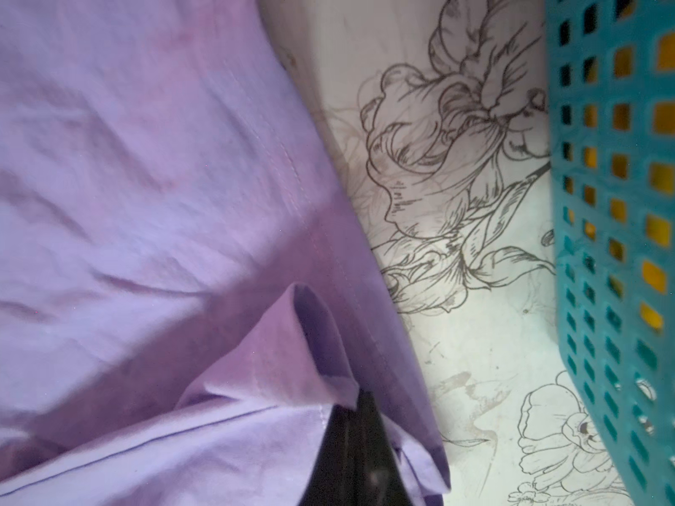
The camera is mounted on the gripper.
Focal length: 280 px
The z-distance from the camera to the spot at [403, 270] is 12.7 cm.
The spot at [402, 287] and the spot at [438, 49] are 8.8 cm apart.
The camera sees the spot at [438, 49] at a depth of 9.8 cm.
The camera is separated from the spot at [587, 206] by 8.2 cm.
From the lens, the spot at [402, 287] is about 13.0 cm away.
Checking the spot at [276, 205] against the spot at [43, 489], the one with less depth is the spot at [276, 205].
The spot at [289, 24] lies at roughly 9.8 cm from the camera.
